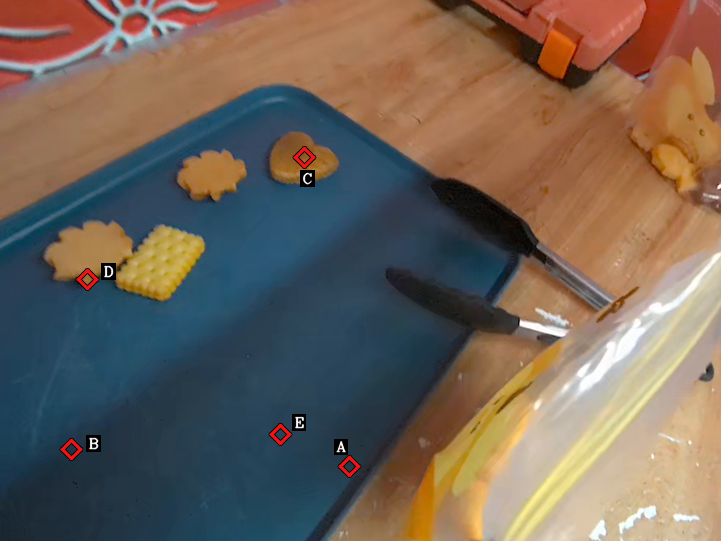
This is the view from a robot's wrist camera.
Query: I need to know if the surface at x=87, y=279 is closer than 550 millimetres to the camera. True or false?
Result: True.
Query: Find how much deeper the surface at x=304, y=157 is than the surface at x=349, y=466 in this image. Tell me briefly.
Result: The surface at x=304, y=157 is 125 millimetres farther back.
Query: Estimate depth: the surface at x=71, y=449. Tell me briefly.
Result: Depth: 300 millimetres.
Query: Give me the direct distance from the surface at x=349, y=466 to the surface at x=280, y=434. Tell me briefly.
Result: That's roughly 43 millimetres.
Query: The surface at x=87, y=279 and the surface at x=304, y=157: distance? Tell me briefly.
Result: Approximately 162 millimetres.
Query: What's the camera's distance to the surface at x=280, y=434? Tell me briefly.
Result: About 304 millimetres.
